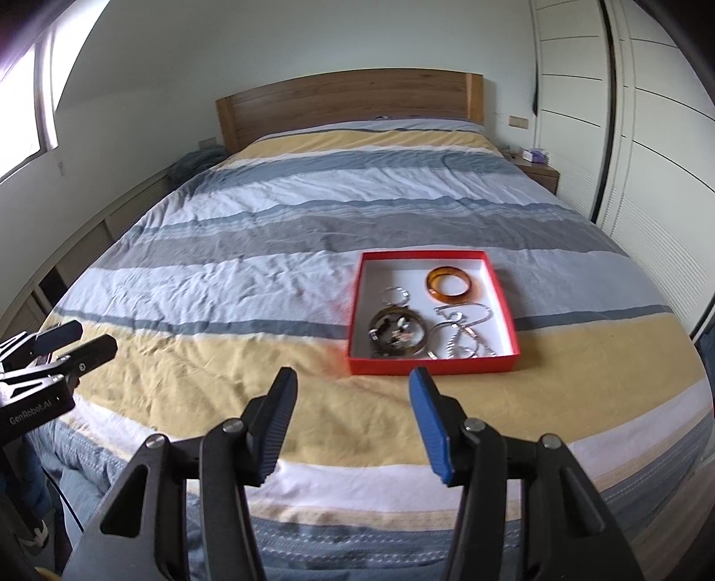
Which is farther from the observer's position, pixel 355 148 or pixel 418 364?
pixel 355 148

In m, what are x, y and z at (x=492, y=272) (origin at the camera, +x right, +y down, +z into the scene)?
(0.206, -0.043, 0.372)

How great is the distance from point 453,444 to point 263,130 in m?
2.06

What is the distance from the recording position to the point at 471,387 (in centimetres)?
28.3

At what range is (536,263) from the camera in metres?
0.43

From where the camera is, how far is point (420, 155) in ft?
3.49

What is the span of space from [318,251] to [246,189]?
0.61m

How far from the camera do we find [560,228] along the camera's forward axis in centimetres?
52.8

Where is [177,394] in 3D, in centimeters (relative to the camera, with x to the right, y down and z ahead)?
(-23.7, 12.6, 29.7)

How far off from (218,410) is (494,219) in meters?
0.65

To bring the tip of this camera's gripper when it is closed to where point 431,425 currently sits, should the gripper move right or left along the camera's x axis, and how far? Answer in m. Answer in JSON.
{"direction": "right", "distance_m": 0.024}

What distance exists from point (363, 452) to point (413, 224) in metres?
0.47

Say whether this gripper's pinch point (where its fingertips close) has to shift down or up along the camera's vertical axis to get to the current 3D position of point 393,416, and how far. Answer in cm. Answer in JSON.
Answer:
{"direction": "down", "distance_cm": 8.2}

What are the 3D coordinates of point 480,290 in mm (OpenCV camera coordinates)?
(198, -17, 397)

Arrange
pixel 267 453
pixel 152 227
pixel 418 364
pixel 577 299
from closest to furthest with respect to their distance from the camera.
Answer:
1. pixel 267 453
2. pixel 418 364
3. pixel 577 299
4. pixel 152 227

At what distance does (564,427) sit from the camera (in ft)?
0.71

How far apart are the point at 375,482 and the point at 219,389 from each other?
0.22 m

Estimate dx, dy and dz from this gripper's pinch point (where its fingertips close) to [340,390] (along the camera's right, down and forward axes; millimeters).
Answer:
(-16, 62, 161)

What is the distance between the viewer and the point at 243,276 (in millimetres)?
482

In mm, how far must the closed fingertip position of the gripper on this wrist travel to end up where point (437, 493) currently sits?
169

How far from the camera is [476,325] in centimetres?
35.1

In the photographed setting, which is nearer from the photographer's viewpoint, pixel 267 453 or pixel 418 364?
pixel 267 453

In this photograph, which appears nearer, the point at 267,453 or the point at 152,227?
the point at 267,453

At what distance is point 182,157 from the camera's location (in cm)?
163.7

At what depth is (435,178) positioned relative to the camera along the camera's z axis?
81.1 centimetres

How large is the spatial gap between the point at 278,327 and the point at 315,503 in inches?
9.48

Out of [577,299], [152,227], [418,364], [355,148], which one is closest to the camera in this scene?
[418,364]
